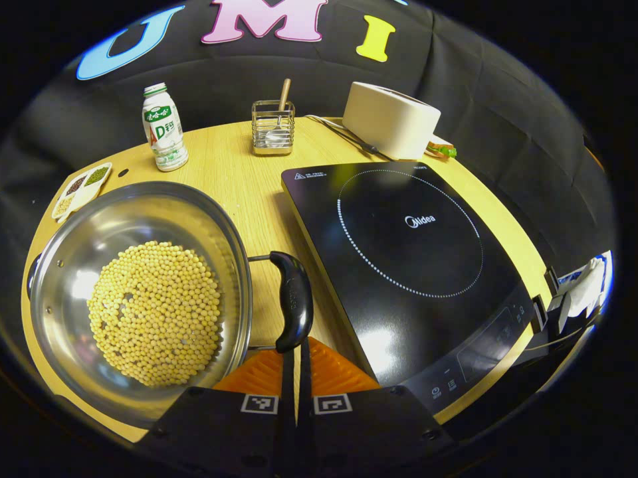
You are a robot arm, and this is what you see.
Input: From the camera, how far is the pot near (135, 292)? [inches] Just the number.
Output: 6.2
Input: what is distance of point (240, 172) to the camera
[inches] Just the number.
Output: 12.7
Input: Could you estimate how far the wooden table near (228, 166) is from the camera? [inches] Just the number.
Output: 13.1
